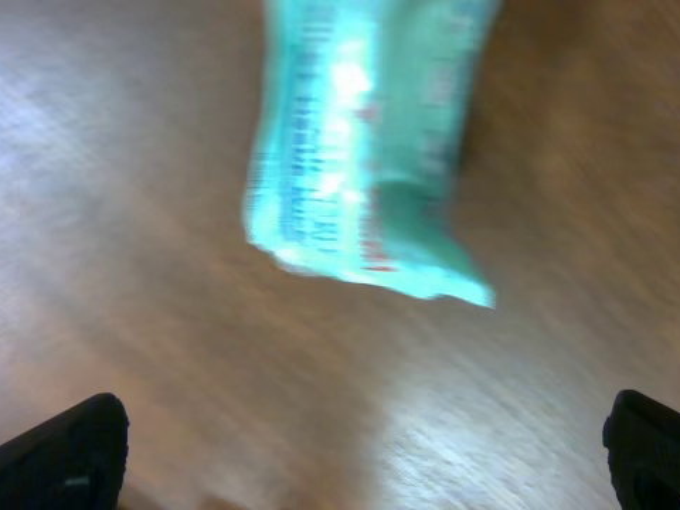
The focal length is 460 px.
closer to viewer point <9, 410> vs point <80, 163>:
Point <80, 163>
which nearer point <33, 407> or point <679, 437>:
Point <679, 437>
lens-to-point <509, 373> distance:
7 inches
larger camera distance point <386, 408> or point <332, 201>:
Point <386, 408>
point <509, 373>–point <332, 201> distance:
4 inches
